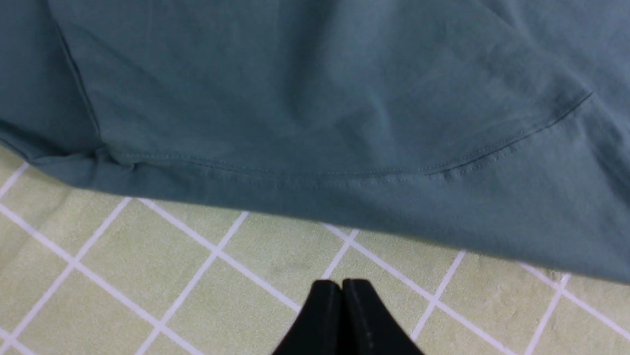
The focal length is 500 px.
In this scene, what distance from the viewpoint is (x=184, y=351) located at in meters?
0.21

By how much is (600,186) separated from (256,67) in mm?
174

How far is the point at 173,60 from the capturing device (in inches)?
9.52

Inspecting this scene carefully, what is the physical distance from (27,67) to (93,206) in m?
0.08

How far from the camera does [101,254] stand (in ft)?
0.73

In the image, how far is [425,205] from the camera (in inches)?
9.05

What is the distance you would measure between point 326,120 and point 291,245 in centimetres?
6.2

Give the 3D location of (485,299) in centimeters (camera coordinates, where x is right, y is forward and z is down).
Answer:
(7.8, 22.4, 5.5)

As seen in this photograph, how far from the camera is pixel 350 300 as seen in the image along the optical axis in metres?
0.10

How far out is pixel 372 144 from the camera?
0.774 feet

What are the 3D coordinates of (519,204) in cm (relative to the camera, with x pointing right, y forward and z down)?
(9.5, 23.1, 1.3)

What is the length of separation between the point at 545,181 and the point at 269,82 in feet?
0.46

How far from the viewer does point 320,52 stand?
24.5cm

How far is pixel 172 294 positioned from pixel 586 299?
0.19 metres

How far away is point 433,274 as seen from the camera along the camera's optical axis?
0.23m

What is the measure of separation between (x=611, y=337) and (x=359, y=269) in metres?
0.12

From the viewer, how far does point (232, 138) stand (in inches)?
9.12

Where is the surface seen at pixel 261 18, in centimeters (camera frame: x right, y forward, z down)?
(-2.7, 25.4, -8.0)
